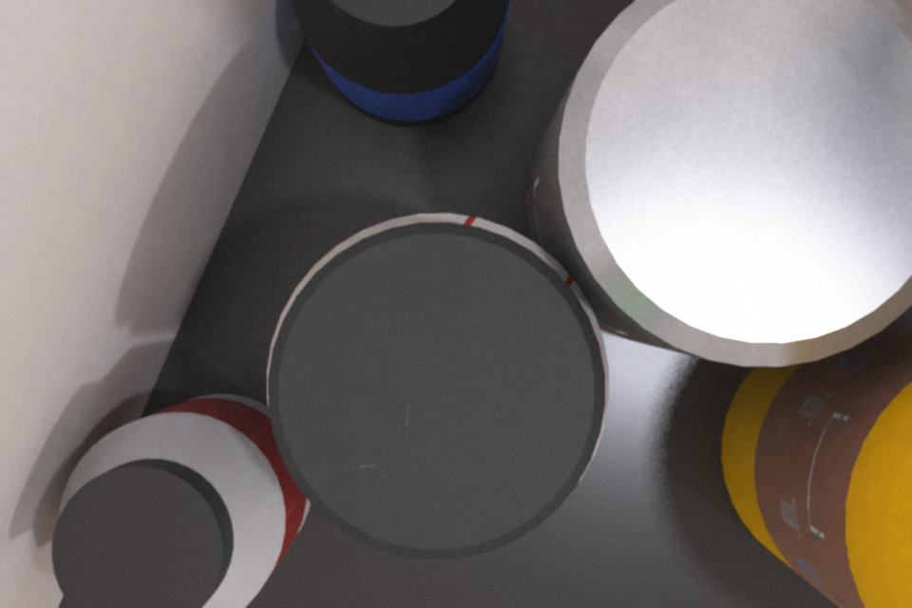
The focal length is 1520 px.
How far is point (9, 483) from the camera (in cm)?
26.1
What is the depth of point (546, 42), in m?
0.361
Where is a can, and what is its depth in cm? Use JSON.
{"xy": [736, 177], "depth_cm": 23.9}
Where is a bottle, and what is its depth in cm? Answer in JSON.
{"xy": [178, 510], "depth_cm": 26.6}
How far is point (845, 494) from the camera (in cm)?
24.8
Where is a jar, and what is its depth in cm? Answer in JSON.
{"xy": [437, 386], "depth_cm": 25.0}
